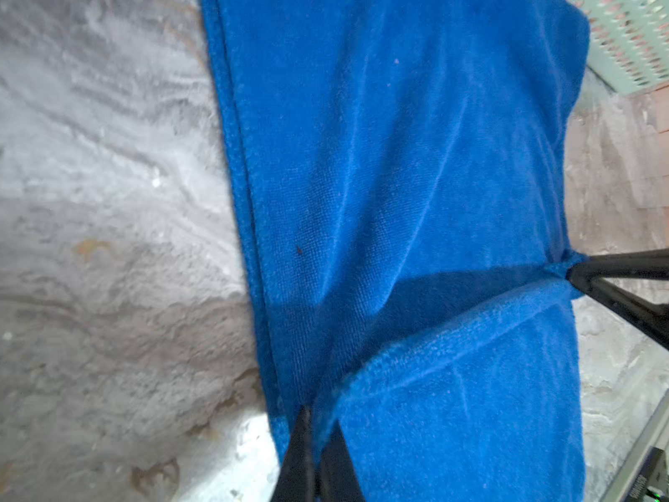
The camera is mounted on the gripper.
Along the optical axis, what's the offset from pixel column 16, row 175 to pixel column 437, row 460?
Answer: Around 0.067 m
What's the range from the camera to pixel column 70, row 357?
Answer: Around 0.078 m
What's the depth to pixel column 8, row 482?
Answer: Around 0.069 m
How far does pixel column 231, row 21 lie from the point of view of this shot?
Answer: Around 0.106 m
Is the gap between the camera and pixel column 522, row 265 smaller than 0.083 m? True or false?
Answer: False
